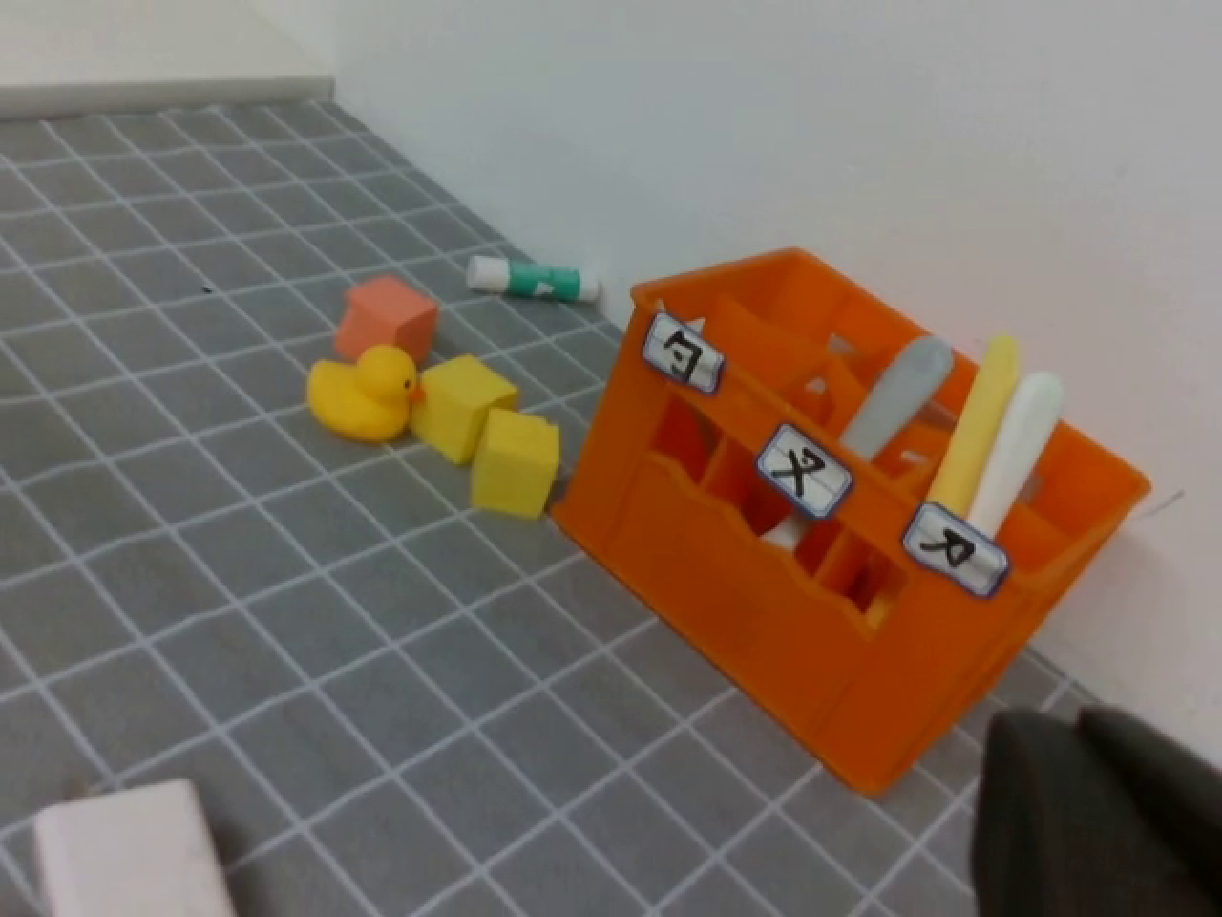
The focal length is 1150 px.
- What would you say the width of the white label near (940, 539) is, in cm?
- roughly 1.9 cm
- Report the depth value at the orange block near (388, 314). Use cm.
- roughly 57.6 cm
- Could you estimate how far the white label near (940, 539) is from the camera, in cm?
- roughly 41.4 cm
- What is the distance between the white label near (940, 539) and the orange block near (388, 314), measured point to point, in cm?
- roughly 29.8 cm
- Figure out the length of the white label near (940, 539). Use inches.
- roughly 1.4 in
